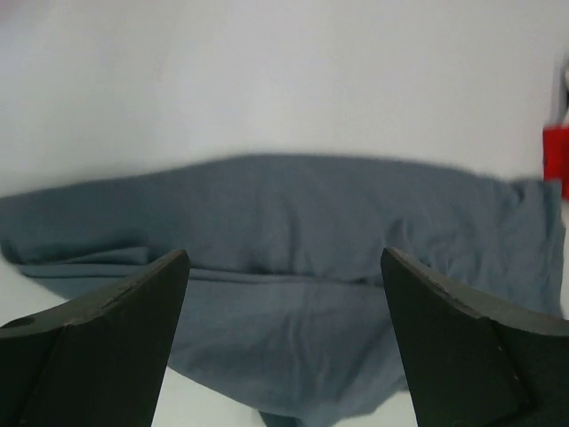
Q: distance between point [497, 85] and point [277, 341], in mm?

432mm

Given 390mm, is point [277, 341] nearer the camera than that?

yep

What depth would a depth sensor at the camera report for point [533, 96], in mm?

492mm

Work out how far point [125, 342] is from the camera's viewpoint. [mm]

92mm

